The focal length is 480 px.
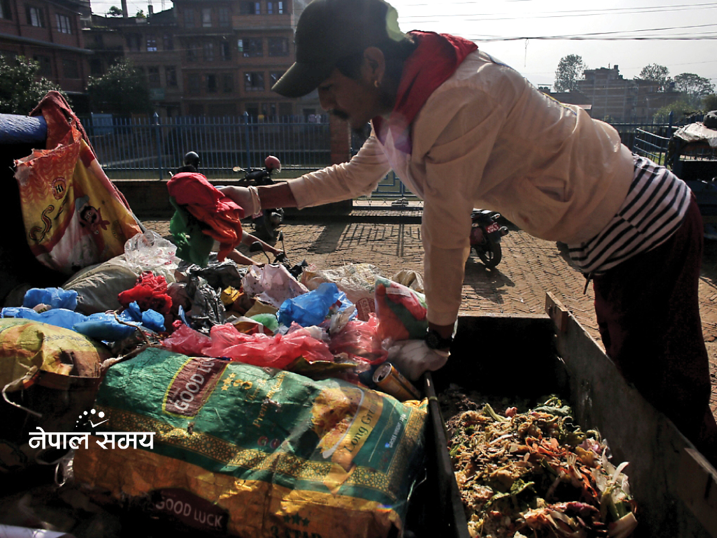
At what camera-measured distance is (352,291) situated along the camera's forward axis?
292 centimetres

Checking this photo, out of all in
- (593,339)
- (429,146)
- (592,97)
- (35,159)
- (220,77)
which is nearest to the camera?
(429,146)

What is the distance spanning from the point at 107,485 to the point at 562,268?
6369 millimetres

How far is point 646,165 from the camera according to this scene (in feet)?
5.30

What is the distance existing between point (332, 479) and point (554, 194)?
1107mm

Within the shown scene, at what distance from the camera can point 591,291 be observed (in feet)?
18.5

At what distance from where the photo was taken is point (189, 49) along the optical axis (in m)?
43.8

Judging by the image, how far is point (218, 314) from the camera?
2.67 meters

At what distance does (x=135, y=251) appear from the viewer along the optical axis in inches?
131

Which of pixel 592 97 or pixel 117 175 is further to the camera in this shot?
pixel 592 97

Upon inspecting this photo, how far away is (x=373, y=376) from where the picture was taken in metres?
1.97

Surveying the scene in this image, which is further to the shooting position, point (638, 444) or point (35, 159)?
point (35, 159)

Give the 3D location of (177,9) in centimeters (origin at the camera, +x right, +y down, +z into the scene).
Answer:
(-1658, -2374, 4427)

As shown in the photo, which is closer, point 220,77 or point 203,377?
point 203,377

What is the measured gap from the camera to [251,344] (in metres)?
1.92

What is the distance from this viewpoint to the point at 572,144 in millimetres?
1461

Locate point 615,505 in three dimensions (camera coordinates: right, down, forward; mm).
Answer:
(907, 832, 1647)

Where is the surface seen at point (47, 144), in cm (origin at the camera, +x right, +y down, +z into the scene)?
(-217, -87, 341)

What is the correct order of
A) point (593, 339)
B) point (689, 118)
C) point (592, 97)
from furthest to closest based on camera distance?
point (592, 97) → point (689, 118) → point (593, 339)

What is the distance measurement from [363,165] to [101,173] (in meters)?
2.45

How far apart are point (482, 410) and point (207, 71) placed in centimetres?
4732

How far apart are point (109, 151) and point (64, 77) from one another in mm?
31715

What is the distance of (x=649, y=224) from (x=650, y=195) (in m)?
0.10
